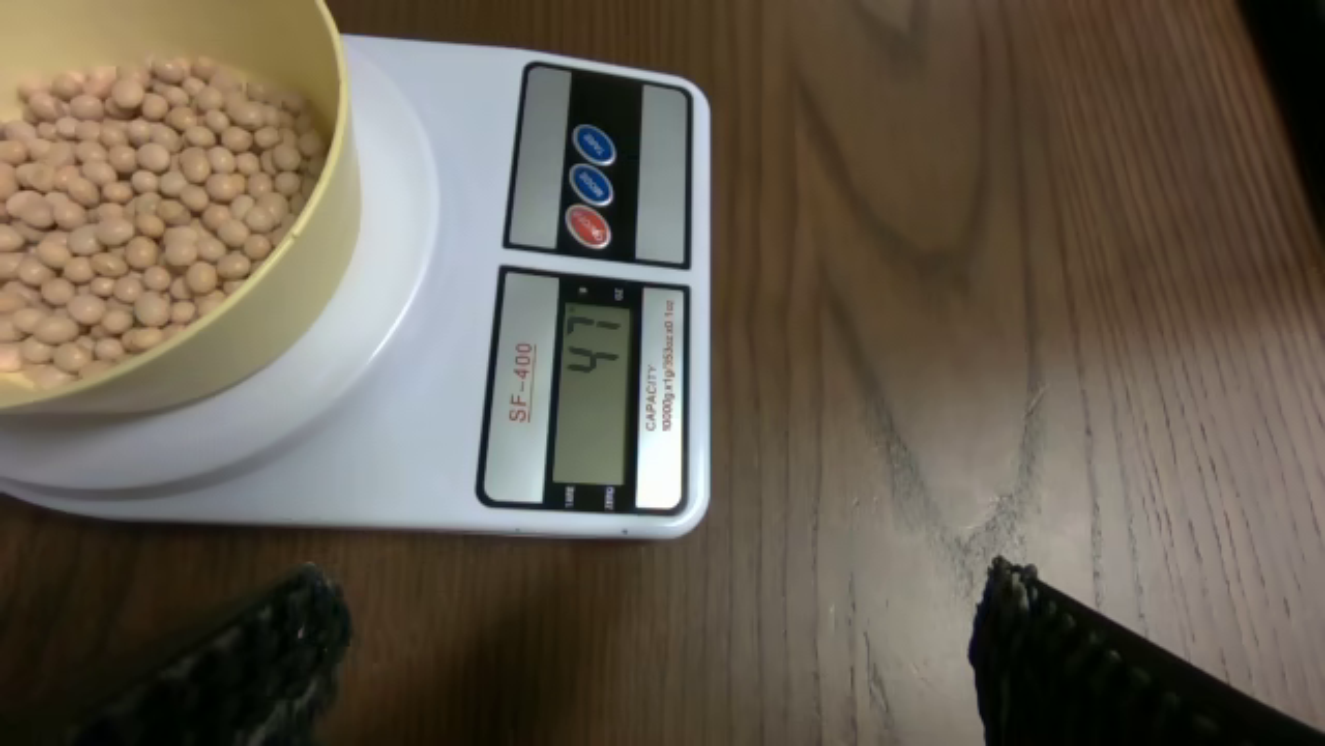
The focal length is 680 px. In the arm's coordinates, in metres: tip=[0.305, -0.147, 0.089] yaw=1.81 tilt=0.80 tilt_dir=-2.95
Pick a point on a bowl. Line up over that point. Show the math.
Bowl: pixel (261, 311)
Where the gripper would land: (644, 612)
Gap right in the picture: about -0.079 m
Gap up in the picture: about 0.056 m
Picture right, in the arm's axes = (cos(yaw), sin(yaw)) = (cos(1.81), sin(1.81)) = (-0.237, 0.972)
Picture up, in the arm's axes = (-sin(yaw), cos(yaw)) = (-0.972, -0.237)
Move = gap right * picture right + gap up * picture up = -0.079 * (-0.237, 0.972) + 0.056 * (-0.972, -0.237) = (-0.036, -0.090) m
Goal = tip + move = (0.305, -0.147) + (-0.036, -0.090) = (0.269, -0.237) m
Distance to move = sqrt((-0.036)^2 + (-0.090)^2) = 0.097 m
Lined up already (within 0.02 m)? 0.097 >= 0.02, so no
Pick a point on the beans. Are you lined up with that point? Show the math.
Beans: pixel (125, 208)
Where the gripper would land: (644, 612)
Gap right in the picture: about -0.126 m
Gap up in the picture: about 0.089 m
Picture right, in the arm's axes = (cos(yaw), sin(yaw)) = (cos(1.81), sin(1.81)) = (-0.237, 0.972)
Picture up, in the arm's axes = (-sin(yaw), cos(yaw)) = (-0.972, -0.237)
Move = gap right * picture right + gap up * picture up = -0.126 * (-0.237, 0.972) + 0.089 * (-0.972, -0.237) = (-0.057, -0.144) m
Goal = tip + move = (0.305, -0.147) + (-0.057, -0.144) = (0.248, -0.291) m
Distance to move = sqrt((-0.057)^2 + (-0.144)^2) = 0.155 m
Lined up (within 0.02 m)? 0.155 >= 0.02, so no
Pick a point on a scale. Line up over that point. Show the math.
Scale: pixel (433, 187)
Where the gripper would land: (644, 612)
Gap right in the picture: about -0.061 m
Gap up in the picture: about 0.110 m
Picture right, in the arm's axes = (cos(yaw), sin(yaw)) = (cos(1.81), sin(1.81)) = (-0.237, 0.972)
Picture up, in the arm's axes = (-sin(yaw), cos(yaw)) = (-0.972, -0.237)
Move = gap right * picture right + gap up * picture up = -0.061 * (-0.237, 0.972) + 0.110 * (-0.972, -0.237) = (-0.092, -0.085) m
Goal = tip + move = (0.305, -0.147) + (-0.092, -0.085) = (0.213, -0.232) m
Distance to move = sqrt((-0.092)^2 + (-0.085)^2) = 0.125 m
Lined up already (within 0.02 m)? 0.125 >= 0.02, so no
